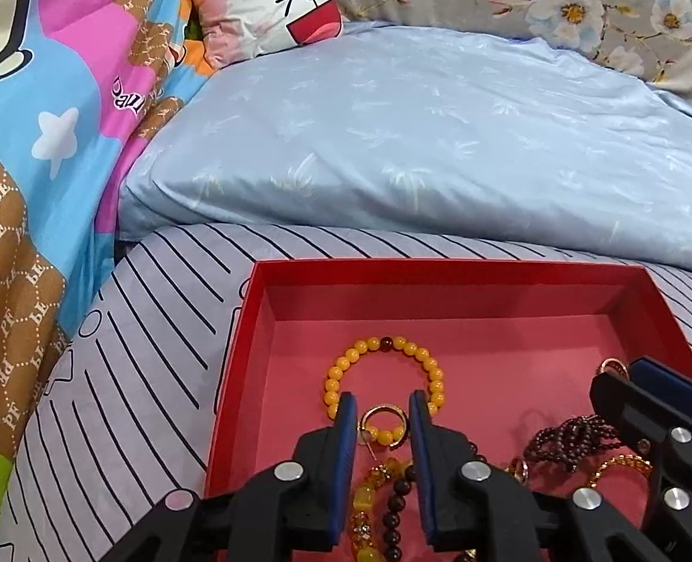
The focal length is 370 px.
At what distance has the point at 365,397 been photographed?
0.604ft

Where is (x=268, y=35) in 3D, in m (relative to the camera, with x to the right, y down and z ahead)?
(-0.166, -0.491, 0.601)

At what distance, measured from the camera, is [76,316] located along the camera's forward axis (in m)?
0.252

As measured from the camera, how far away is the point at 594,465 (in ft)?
0.466

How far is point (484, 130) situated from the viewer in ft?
1.116

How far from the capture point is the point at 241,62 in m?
0.614

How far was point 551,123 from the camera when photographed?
1.211 ft

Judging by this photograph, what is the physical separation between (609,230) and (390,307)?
0.204 m

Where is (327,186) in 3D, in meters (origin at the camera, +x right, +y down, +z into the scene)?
(-0.015, -0.074, 0.277)

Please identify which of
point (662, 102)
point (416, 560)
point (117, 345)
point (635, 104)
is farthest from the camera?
point (662, 102)

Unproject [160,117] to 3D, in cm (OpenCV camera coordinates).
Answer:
(-23.2, -20.3, 37.8)

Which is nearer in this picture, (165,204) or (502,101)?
(165,204)

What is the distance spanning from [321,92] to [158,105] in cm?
22.0

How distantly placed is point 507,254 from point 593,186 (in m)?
0.132

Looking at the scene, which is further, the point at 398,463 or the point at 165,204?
the point at 165,204

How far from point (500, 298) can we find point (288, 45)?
0.714m

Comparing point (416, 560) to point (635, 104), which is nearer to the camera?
point (416, 560)

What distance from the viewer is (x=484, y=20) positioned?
2.427 ft

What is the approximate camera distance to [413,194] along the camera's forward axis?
0.884ft

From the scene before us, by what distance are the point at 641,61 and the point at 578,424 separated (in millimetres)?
1140

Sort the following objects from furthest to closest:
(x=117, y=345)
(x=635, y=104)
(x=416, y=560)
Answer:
(x=635, y=104) → (x=117, y=345) → (x=416, y=560)

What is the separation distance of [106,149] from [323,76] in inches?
12.83

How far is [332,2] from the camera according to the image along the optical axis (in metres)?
0.665
